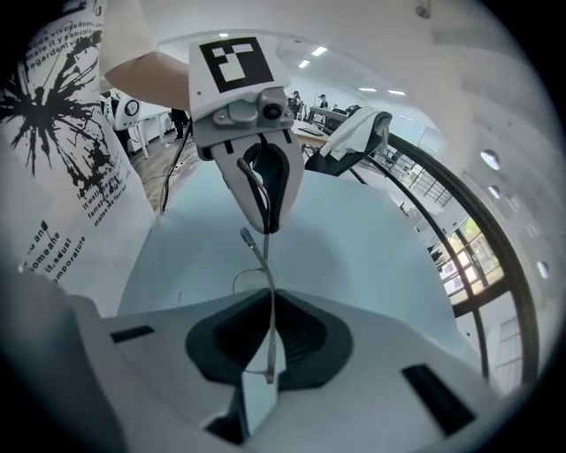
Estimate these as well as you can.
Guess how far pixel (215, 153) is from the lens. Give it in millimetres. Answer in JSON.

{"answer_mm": 113}

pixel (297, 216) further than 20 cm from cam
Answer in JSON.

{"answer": true}

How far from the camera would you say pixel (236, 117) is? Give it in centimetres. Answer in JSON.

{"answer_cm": 9.7}

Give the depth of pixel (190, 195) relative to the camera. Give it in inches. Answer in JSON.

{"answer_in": 11.4}

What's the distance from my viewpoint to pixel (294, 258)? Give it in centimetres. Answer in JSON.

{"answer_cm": 23.4}

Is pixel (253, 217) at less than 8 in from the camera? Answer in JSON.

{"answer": true}

